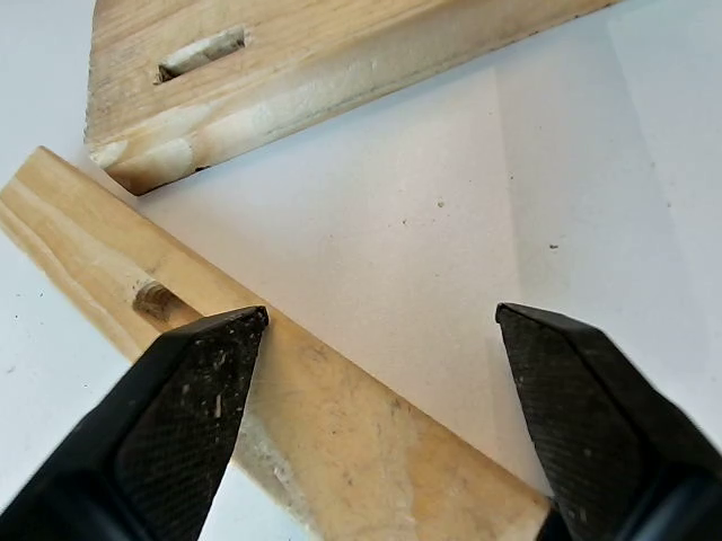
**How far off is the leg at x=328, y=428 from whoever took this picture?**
9.1 centimetres

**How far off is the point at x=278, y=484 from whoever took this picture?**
8.9 centimetres

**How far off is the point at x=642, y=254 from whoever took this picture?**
10.3 centimetres

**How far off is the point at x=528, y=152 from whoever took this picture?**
12.2 centimetres

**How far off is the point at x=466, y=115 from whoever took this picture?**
13.3 centimetres

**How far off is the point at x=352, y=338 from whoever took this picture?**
11.2 centimetres

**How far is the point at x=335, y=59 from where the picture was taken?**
12.7 centimetres

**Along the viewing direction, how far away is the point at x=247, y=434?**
9.4 centimetres

